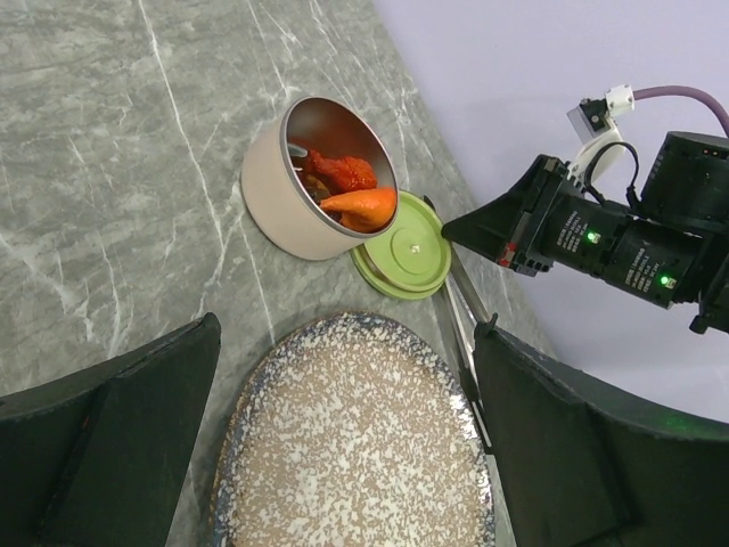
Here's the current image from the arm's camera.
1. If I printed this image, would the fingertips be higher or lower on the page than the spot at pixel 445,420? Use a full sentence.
The fingertips are higher in the image.
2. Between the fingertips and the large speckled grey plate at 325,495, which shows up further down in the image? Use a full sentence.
The large speckled grey plate at 325,495 is further down in the image.
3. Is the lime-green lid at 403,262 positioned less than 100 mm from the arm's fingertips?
no
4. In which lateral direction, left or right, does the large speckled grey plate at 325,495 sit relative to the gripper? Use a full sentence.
To grasp the large speckled grey plate at 325,495, the jaws have to slide left.
